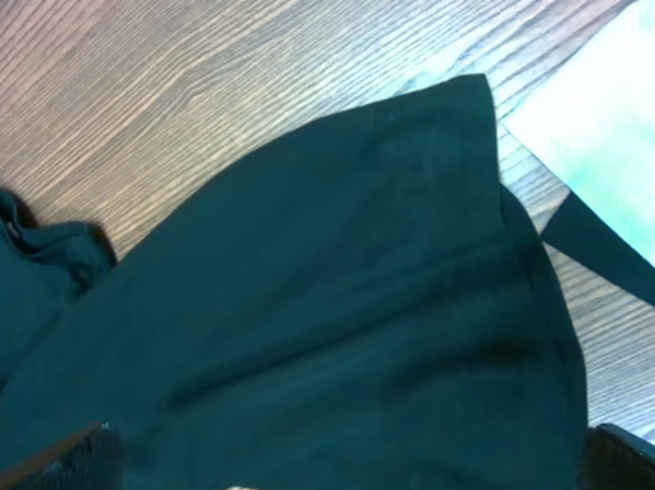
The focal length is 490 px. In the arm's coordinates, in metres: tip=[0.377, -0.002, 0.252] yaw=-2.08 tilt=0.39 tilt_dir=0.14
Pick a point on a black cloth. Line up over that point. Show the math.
Black cloth: pixel (319, 349)
Where the gripper would land: (438, 277)
Gap right in the image ≈ -0.086 m
Gap up in the image ≈ -0.059 m
Image right, in the arm's axes = (cos(yaw), sin(yaw)) = (cos(-2.08), sin(-2.08)) = (-0.487, -0.873)
Image up, in the arm's axes = (-sin(yaw), cos(yaw)) = (0.873, -0.487)
Move = gap right × image right + gap up × image up = -0.086 × (-0.487, -0.873) + (-0.059) × (0.873, -0.487) = (-0.010, 0.104) m
New position = tip + move = (0.377, -0.002) + (-0.010, 0.104) = (0.367, 0.102) m
Distance to move = √((-0.010)² + 0.104²) = 0.104 m
Lined up already (within 0.02 m)? 0.104 ≥ 0.02, so no
